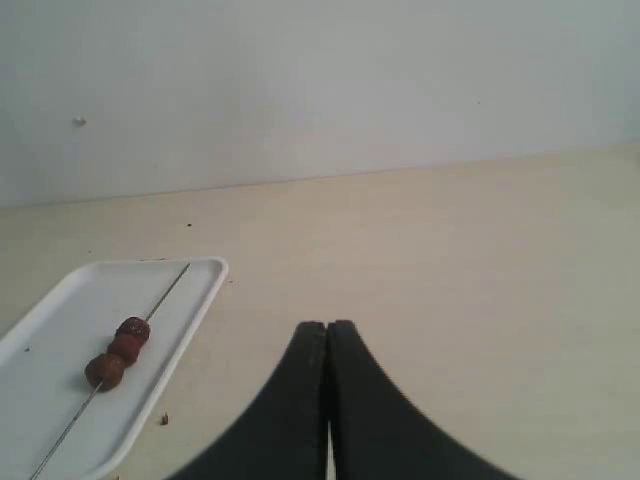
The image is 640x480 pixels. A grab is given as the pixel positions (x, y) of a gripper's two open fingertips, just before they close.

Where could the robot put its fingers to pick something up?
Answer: [[90, 356], [128, 395]]

